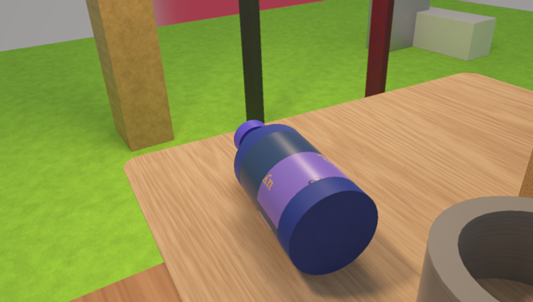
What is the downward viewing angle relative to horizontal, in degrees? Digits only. 29
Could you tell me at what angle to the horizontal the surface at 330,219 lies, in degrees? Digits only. 90
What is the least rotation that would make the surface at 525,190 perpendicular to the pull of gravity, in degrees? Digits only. 90
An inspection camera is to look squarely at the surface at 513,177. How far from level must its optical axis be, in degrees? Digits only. 90
